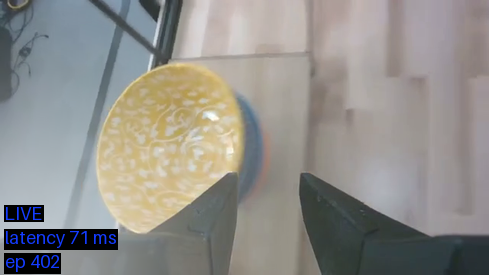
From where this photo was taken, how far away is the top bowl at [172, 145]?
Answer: 189 mm
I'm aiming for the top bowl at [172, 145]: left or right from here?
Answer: Left
